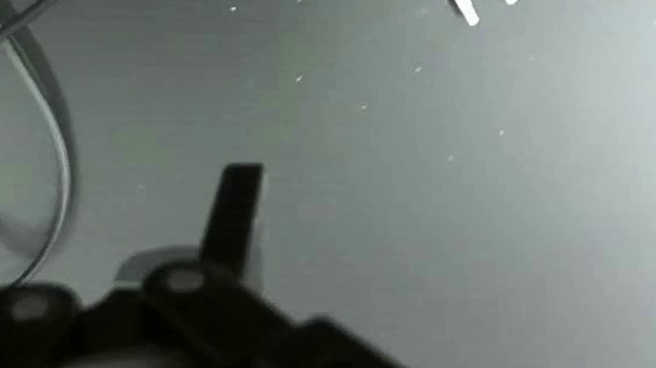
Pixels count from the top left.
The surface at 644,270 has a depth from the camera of 46.0cm.
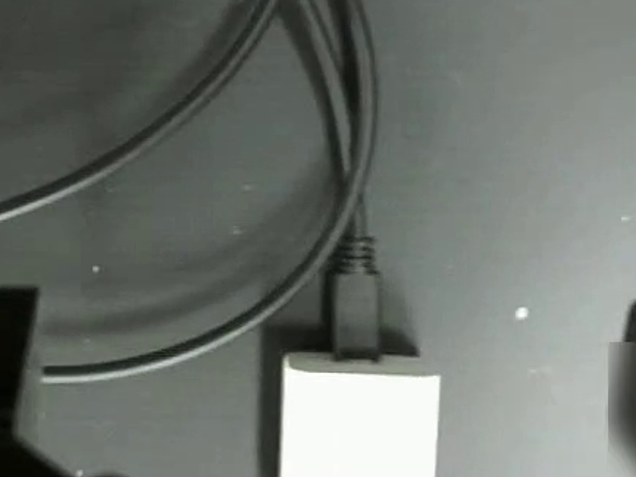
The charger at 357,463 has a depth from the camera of 28.3cm.
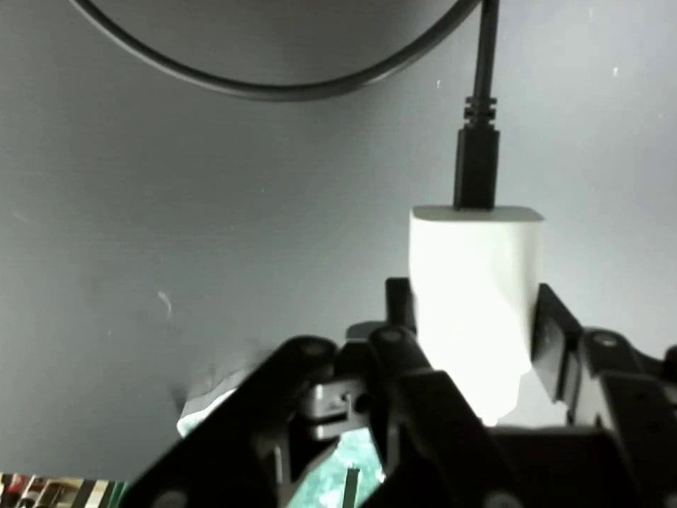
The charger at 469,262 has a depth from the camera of 14.7cm.
